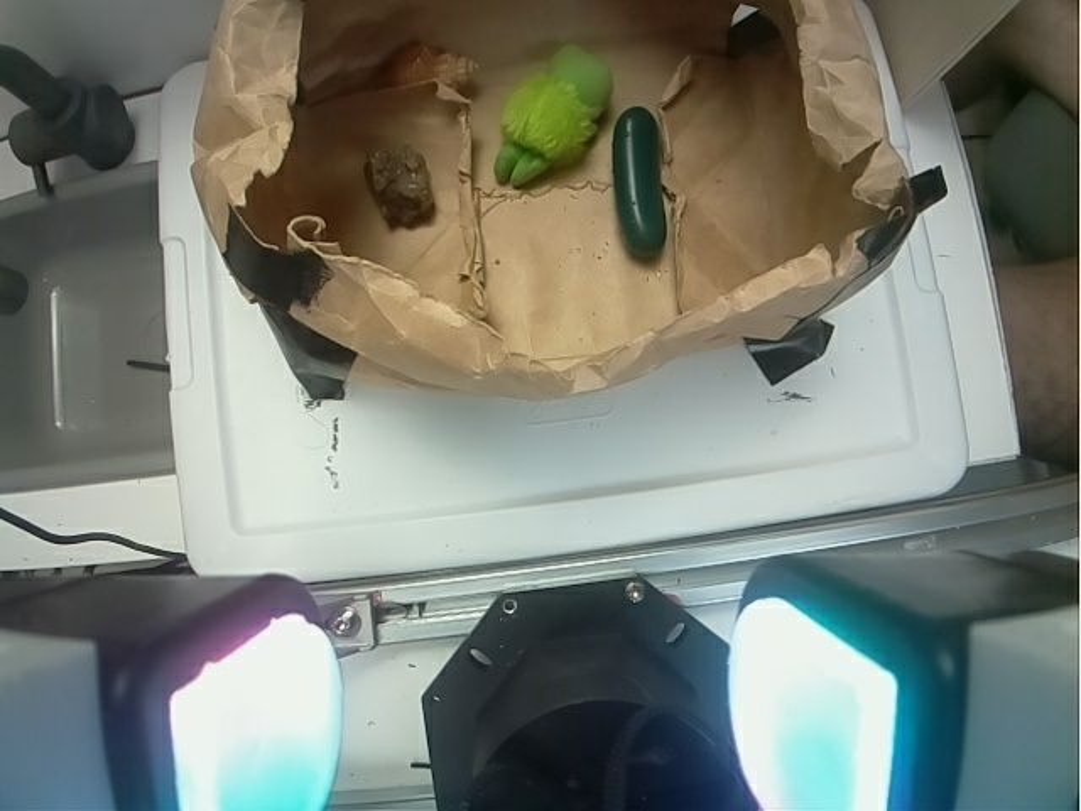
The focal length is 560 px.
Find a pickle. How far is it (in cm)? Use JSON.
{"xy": [639, 181], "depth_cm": 27.5}
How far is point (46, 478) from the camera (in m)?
0.36
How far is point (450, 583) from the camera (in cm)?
27.9
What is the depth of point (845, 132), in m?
0.19
